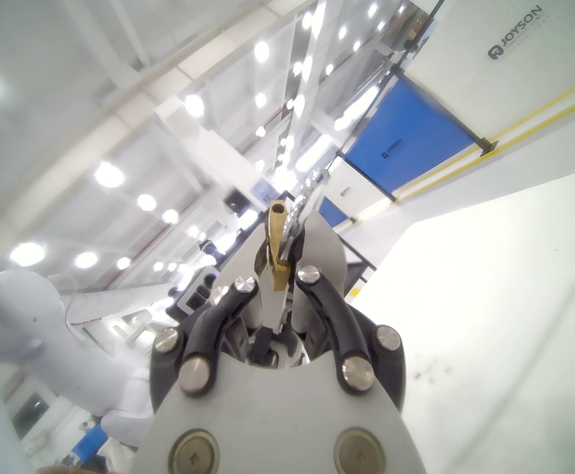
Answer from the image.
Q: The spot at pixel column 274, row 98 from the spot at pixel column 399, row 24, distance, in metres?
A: Around 3.411 metres.
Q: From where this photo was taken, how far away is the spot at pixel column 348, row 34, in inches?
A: 163.7 inches or so.
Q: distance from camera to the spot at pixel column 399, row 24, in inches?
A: 177.8 inches, roughly.
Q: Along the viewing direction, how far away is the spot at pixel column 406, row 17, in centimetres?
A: Approximately 431.7 centimetres.
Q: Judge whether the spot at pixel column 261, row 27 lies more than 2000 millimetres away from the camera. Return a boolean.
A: True
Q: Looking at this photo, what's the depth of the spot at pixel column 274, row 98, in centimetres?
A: It's about 445.7 centimetres away.
